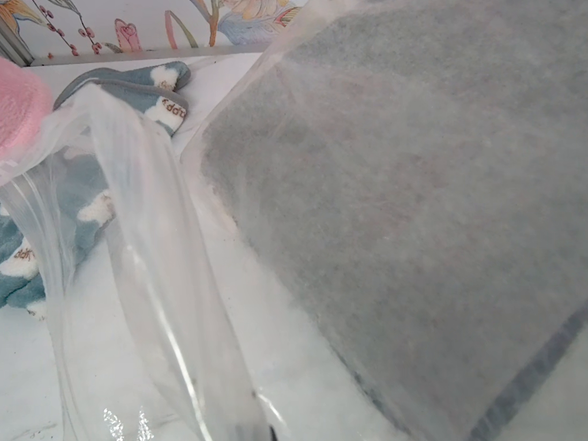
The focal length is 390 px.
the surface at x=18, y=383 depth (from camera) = 335 mm.
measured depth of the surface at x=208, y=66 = 536 mm.
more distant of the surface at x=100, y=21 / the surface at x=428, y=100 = The surface at x=100, y=21.
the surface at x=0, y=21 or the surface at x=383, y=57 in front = The surface at x=383, y=57.
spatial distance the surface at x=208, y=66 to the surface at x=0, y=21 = 463 mm.
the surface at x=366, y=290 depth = 206 mm.
